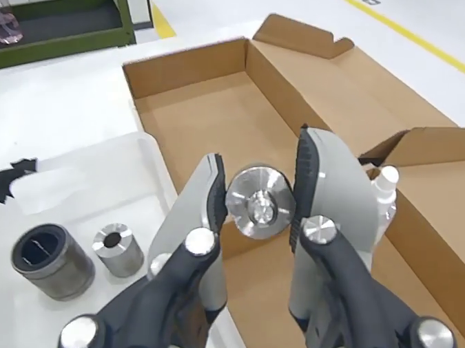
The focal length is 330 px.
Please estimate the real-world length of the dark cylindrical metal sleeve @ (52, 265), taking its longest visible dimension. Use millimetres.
The longest visible dimension of the dark cylindrical metal sleeve @ (52, 265) is 84 millimetres.
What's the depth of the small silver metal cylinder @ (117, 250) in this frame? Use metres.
The camera is separated from the small silver metal cylinder @ (117, 250) by 0.323 metres.
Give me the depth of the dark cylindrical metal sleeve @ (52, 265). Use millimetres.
The distance between the lens and the dark cylindrical metal sleeve @ (52, 265) is 292 millimetres.
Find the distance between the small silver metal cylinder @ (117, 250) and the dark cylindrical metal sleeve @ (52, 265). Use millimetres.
A string stretched from the small silver metal cylinder @ (117, 250) to the dark cylindrical metal sleeve @ (52, 265) would measure 55 millimetres.
